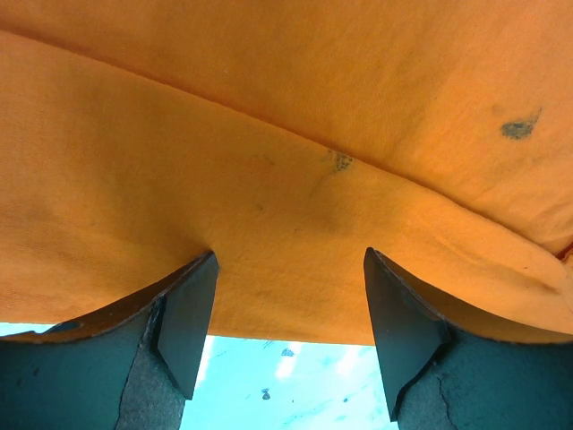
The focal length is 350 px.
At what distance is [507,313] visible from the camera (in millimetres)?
251

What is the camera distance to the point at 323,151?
0.451ft

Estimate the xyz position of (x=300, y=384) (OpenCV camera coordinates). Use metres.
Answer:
(0.006, 0.108, 0.224)

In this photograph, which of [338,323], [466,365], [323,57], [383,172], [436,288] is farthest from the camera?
[338,323]

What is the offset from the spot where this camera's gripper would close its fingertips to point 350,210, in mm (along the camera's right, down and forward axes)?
(28, -21, 9)

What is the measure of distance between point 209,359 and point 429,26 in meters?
0.183

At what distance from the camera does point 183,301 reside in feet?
0.346

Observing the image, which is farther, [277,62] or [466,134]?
[466,134]

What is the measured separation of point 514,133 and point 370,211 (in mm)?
82

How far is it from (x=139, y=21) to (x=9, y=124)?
1.94 inches

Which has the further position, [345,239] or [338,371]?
[338,371]

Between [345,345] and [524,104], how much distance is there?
0.162 m

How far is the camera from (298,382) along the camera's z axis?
0.222 metres

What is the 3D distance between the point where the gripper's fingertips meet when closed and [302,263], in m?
0.020

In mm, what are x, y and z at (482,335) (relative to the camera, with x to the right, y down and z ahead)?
(35, 22, 64)

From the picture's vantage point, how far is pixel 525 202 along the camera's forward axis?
0.648 feet

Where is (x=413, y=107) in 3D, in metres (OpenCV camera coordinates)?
(0.050, -0.045, 0.144)

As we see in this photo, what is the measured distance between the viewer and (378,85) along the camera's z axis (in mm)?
134

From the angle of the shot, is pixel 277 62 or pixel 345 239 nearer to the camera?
pixel 277 62

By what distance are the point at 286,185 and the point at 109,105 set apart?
0.068 metres

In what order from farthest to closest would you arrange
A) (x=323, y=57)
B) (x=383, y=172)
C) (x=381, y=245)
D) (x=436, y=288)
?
(x=381, y=245) → (x=383, y=172) → (x=323, y=57) → (x=436, y=288)

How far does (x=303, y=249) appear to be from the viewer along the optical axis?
16.3 centimetres

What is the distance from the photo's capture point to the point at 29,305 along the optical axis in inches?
5.26

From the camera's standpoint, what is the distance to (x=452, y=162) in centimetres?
16.6

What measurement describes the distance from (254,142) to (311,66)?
1.31 inches

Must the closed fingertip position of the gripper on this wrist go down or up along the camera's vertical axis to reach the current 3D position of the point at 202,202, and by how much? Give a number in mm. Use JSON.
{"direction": "up", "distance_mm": 24}

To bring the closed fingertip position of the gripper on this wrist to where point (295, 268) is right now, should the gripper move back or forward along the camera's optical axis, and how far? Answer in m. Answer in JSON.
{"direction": "forward", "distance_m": 0.019}
